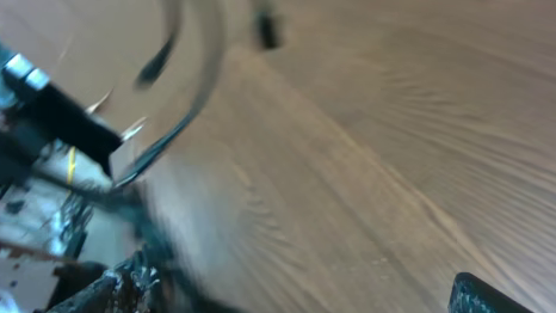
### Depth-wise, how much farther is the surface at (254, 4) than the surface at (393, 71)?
~37.0 cm

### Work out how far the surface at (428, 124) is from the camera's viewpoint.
~49.7 cm

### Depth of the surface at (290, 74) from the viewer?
~74.8 cm

